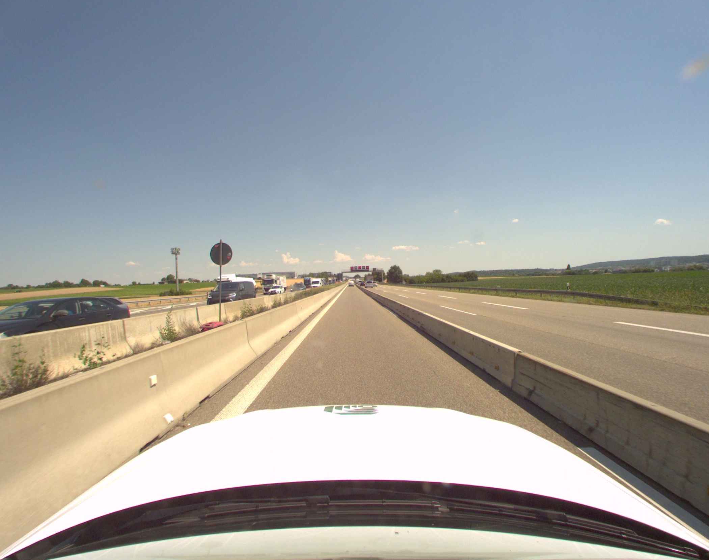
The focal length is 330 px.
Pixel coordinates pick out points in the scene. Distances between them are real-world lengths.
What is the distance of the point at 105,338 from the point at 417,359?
6.52 metres

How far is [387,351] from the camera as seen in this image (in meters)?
7.22

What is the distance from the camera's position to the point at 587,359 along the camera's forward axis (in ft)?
20.5

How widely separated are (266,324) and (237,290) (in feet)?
45.9

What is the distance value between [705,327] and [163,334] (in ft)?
51.9

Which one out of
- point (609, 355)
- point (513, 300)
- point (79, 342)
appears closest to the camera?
point (79, 342)

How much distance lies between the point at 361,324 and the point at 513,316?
681 centimetres

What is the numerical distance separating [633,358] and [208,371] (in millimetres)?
7622

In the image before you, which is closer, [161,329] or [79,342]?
[79,342]

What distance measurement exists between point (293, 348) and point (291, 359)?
1.16 metres

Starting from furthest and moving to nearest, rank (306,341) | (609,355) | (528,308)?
(528,308)
(306,341)
(609,355)

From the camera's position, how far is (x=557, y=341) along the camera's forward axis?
8128 mm

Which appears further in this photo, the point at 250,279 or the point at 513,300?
the point at 250,279

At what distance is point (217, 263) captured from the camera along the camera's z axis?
1075 centimetres

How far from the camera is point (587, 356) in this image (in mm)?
6553

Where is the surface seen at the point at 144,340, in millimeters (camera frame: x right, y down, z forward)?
(-5128, 1449, 7818)

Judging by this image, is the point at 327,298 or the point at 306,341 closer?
the point at 306,341

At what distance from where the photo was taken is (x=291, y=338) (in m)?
8.92

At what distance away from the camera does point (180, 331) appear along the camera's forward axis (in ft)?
31.1

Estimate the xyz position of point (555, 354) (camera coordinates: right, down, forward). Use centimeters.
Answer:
(409, 150, 679)

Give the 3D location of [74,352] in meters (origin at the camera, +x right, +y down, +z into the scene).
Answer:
(-5.21, 1.32, 5.91)

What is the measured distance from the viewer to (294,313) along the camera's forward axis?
12.0 metres

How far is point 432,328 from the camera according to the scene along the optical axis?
365 inches
